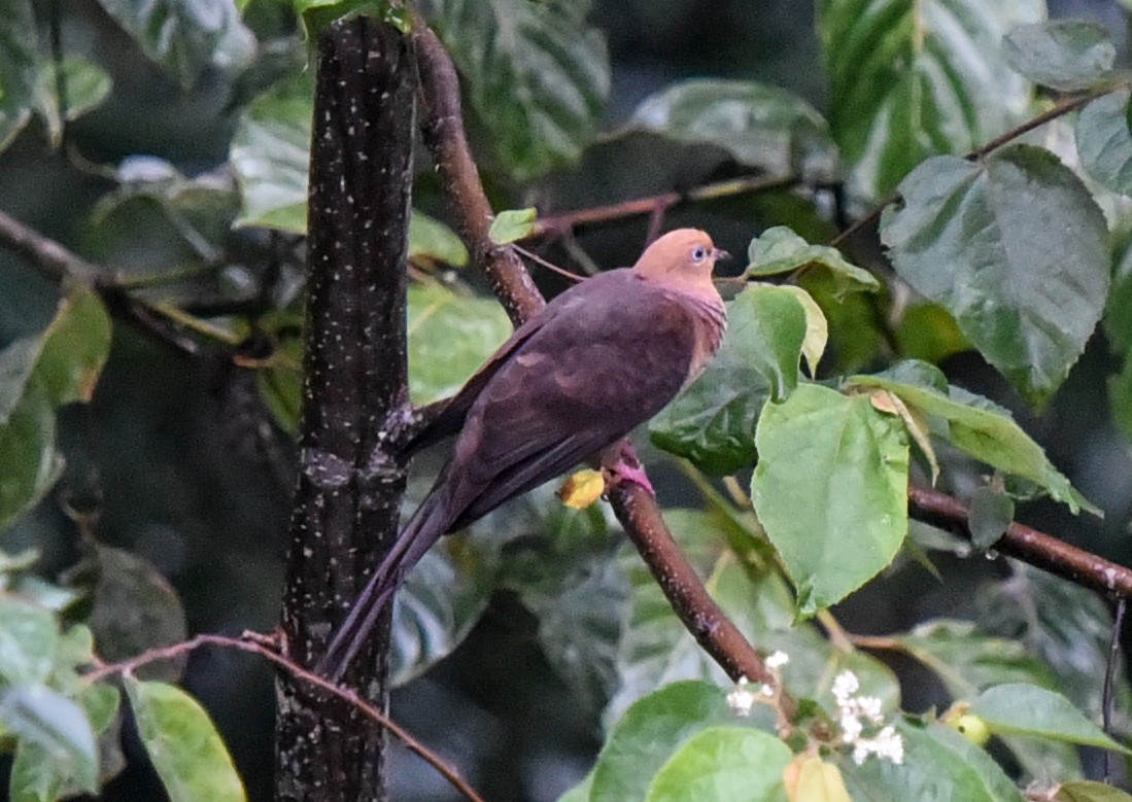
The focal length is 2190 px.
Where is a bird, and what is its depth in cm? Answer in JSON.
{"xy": [557, 402], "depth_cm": 139.8}
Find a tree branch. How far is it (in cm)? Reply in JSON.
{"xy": [533, 302], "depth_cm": 135.4}
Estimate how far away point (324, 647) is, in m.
1.274
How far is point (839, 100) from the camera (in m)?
1.628
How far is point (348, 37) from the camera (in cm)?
119.1
